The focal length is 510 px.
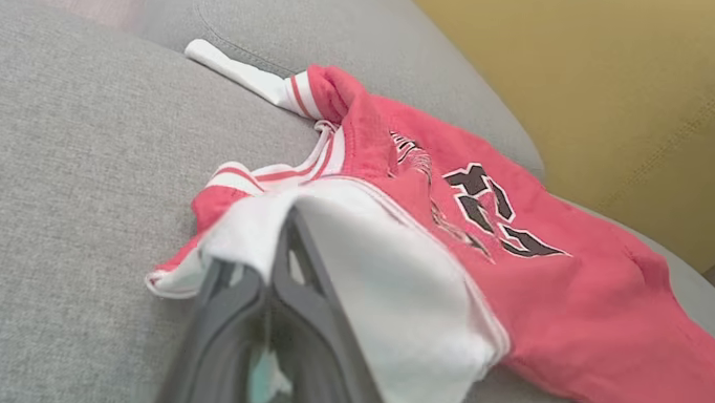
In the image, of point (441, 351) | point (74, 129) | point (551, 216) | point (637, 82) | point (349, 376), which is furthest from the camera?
point (637, 82)

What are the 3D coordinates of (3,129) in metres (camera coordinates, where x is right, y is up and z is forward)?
(-0.141, 0.029, 0.183)

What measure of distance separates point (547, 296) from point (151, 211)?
0.216 m

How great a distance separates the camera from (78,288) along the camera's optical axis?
154 mm

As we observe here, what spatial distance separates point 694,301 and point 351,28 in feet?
1.498

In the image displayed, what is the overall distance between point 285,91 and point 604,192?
569mm

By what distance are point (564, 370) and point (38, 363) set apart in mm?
221

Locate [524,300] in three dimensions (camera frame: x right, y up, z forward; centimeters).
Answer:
(8.3, -5.0, 28.1)

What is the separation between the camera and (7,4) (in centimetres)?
26.2

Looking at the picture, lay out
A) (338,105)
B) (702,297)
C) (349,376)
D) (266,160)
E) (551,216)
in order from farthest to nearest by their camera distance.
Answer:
1. (702,297)
2. (551,216)
3. (338,105)
4. (266,160)
5. (349,376)

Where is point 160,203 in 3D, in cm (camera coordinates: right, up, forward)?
(-8.1, -0.1, 20.2)

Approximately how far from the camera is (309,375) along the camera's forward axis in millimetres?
70

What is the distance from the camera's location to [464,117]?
67.7 centimetres

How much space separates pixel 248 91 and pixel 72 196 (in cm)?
18.3

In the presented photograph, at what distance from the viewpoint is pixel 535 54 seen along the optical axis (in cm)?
91.4

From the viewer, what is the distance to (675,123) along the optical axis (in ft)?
2.328

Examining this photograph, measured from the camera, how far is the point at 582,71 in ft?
2.711

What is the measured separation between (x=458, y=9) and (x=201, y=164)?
40.59 inches

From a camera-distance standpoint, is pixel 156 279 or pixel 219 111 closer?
pixel 156 279

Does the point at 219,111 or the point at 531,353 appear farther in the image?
the point at 219,111

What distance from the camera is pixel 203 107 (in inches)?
11.14

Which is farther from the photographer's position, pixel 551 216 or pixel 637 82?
pixel 637 82

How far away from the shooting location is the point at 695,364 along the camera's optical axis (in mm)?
347
